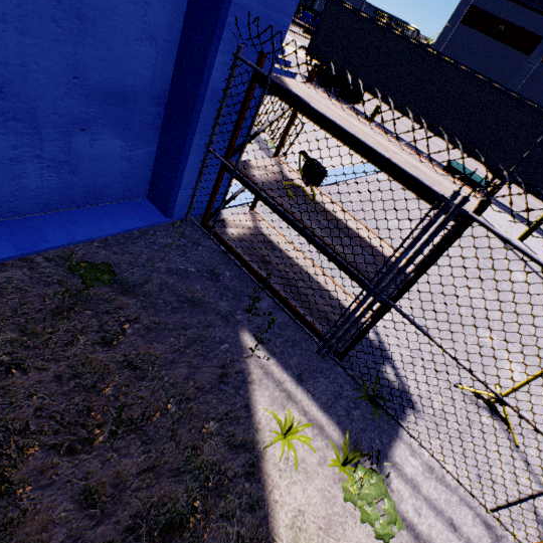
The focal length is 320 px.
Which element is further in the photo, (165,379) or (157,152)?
(157,152)

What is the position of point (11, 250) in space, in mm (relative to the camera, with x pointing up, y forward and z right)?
(202, 3060, -2392)

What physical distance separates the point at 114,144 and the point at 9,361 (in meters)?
2.29

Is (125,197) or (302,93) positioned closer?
(302,93)

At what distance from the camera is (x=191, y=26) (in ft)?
9.93

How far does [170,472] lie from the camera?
2.40 metres

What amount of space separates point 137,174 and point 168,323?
199cm

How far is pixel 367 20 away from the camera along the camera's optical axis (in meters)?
14.8

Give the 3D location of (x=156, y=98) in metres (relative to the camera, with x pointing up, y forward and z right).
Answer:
(1.90, 3.45, -1.25)

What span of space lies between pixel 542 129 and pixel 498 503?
15.0 metres

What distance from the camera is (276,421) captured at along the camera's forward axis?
2.96 meters

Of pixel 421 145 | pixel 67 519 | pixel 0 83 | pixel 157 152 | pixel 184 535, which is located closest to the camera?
pixel 67 519

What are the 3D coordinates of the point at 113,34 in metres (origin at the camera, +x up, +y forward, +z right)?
(2.08, 2.74, -1.38)

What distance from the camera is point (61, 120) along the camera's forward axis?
2.96 meters

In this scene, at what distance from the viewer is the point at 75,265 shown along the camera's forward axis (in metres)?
3.15

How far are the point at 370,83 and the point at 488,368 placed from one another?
1552cm

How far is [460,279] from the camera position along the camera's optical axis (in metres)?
6.75

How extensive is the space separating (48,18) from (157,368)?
2.88m

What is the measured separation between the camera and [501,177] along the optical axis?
45.2 ft

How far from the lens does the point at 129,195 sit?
4150 millimetres

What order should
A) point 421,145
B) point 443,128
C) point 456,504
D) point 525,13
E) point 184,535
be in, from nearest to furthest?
point 184,535
point 456,504
point 443,128
point 421,145
point 525,13

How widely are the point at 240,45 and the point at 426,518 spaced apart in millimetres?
4674

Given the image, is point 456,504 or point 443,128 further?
point 443,128
